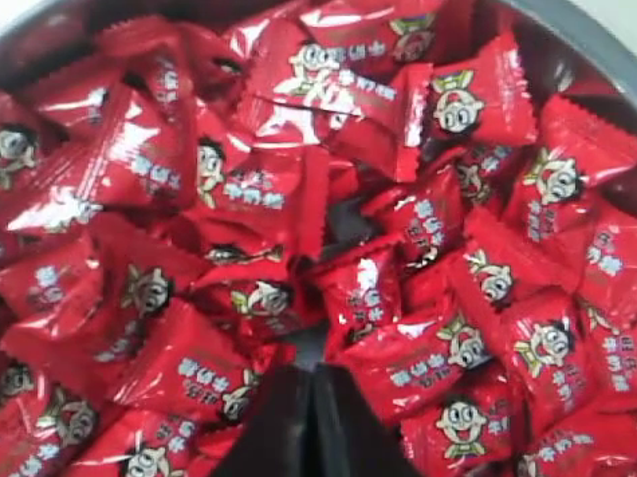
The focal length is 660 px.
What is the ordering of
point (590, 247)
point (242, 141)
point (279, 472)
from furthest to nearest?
point (590, 247) > point (242, 141) > point (279, 472)

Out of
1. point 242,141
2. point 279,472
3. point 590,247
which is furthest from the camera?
point 590,247

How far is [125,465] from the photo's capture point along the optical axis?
16.7 centimetres

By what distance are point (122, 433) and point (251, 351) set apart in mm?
38

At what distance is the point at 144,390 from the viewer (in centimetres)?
16.7

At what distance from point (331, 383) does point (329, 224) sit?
0.076 m

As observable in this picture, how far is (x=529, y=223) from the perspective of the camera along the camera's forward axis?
0.580 feet

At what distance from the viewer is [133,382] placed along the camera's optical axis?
16.6cm

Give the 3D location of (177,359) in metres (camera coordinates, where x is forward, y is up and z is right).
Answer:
(0.168, -0.031, -0.036)

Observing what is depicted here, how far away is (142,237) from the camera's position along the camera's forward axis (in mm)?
161

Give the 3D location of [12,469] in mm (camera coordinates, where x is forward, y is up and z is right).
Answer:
(159, -55, -73)

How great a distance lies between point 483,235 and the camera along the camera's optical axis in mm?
178

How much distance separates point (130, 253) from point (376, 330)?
65 mm

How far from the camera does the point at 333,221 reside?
178 mm

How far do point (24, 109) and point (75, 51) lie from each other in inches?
0.74

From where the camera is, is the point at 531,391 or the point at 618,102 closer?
the point at 618,102

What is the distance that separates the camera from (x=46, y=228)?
0.168 m

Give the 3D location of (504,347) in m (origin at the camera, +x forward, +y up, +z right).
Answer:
(0.183, -0.030, 0.051)

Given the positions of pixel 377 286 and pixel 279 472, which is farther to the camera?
pixel 377 286

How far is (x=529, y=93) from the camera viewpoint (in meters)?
0.175

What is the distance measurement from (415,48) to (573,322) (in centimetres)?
8.7

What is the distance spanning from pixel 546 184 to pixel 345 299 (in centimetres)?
5.9
